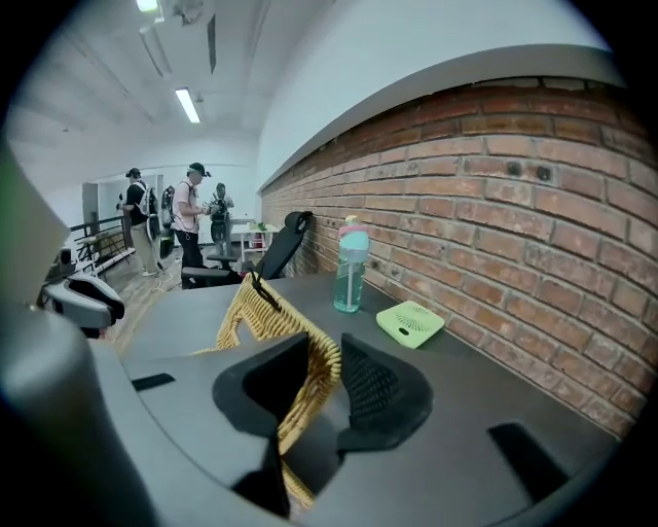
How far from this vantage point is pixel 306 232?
121.8 centimetres

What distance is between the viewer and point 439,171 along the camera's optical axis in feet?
1.150

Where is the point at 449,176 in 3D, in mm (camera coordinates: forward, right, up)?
(328, 332, 228)

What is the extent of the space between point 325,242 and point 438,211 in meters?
0.681

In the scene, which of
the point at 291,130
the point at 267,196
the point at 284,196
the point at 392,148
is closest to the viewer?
the point at 392,148

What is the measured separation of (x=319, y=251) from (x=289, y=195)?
3.016 feet

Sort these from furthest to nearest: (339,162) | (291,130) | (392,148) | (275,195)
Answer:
(275,195), (291,130), (339,162), (392,148)

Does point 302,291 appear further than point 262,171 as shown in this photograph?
No

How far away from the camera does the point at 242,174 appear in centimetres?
351.8

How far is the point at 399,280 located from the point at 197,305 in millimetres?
681

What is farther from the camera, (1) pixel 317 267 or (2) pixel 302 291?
(1) pixel 317 267

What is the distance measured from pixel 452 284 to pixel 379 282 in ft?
0.916

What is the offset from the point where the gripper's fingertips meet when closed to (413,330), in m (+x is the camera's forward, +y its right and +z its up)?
(0.228, 0.218, -0.122)

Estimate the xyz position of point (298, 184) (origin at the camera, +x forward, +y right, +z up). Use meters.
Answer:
(1.315, -0.267, 0.683)

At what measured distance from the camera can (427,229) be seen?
414mm

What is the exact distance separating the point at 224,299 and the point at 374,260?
573mm

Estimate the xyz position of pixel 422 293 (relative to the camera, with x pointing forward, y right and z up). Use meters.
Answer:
(0.443, 0.298, -0.108)

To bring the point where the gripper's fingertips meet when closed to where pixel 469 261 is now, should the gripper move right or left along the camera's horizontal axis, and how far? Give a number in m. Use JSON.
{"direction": "right", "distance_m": 0.368}

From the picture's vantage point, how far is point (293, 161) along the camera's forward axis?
3.778ft

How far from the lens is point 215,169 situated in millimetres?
3145

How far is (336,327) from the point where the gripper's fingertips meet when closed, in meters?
0.308

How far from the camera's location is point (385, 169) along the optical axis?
51.7 centimetres

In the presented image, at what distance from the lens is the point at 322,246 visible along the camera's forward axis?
3.298 feet

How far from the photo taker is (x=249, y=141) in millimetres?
3238

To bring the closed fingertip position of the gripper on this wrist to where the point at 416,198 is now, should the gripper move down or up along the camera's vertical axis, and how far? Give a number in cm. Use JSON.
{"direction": "up", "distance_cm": 24.7}

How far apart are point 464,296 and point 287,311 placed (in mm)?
449

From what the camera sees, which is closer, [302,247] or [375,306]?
[375,306]
